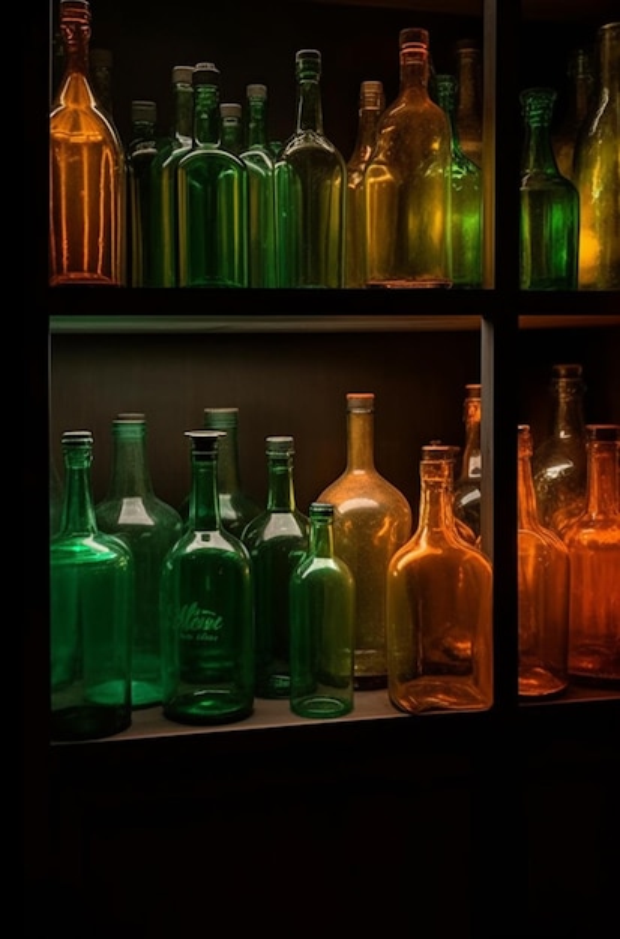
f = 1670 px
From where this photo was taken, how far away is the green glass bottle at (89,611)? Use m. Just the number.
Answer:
1.58
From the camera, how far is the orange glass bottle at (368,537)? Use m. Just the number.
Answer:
1.74
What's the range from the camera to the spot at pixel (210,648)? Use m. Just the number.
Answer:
1.61
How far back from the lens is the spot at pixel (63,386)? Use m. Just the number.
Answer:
1.81
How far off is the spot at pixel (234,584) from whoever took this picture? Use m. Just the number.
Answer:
1.62
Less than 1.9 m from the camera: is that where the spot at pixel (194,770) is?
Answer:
yes
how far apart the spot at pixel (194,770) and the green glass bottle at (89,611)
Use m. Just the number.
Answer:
0.18
